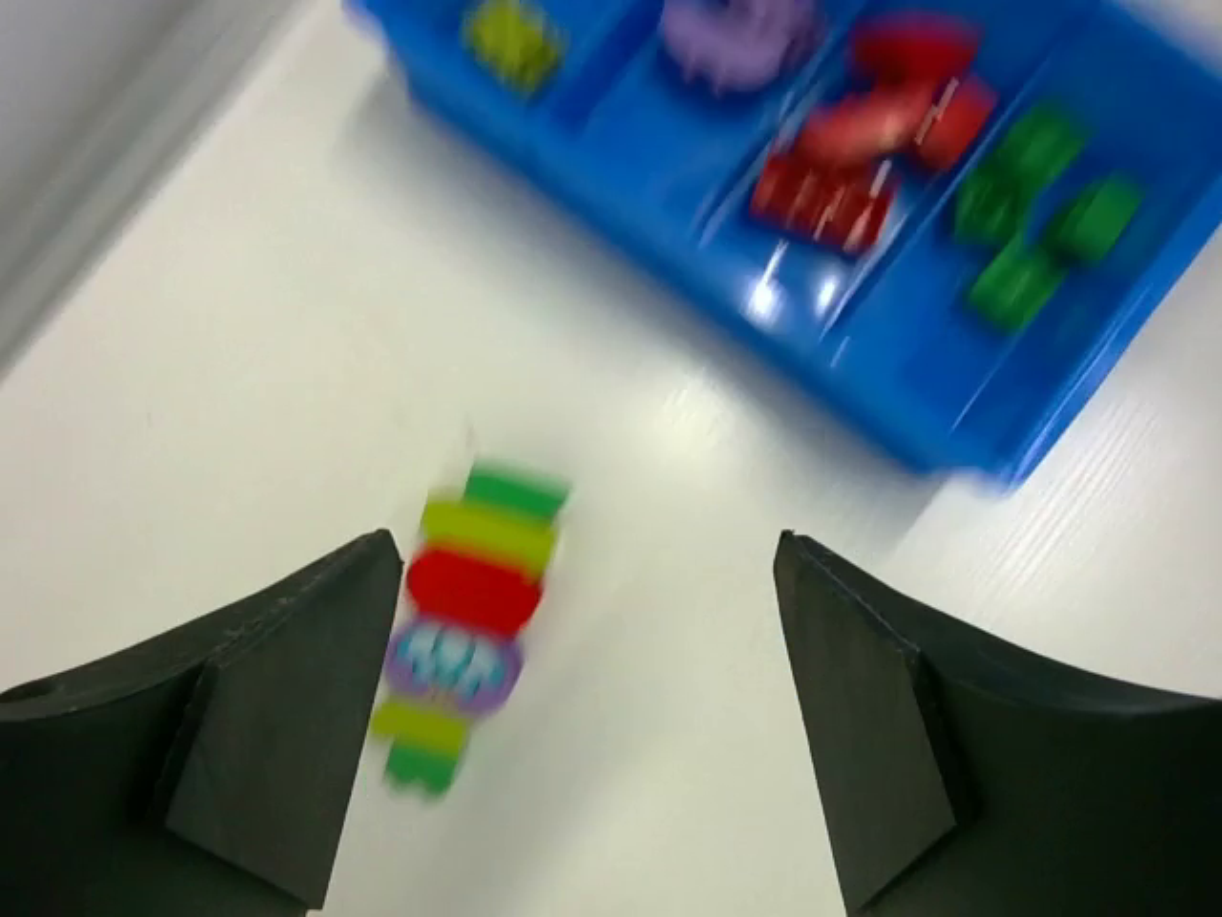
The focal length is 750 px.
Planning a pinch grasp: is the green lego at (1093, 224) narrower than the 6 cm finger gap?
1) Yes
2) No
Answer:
1
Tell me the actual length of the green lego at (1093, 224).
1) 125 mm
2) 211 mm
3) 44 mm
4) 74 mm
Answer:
3
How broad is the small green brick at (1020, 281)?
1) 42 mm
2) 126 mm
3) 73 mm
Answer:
1
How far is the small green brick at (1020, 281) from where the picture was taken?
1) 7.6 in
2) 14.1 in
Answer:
2
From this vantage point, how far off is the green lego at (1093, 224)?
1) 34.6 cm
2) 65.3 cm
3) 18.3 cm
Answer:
1
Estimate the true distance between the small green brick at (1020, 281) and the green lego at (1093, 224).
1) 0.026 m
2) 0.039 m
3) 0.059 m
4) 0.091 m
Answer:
2
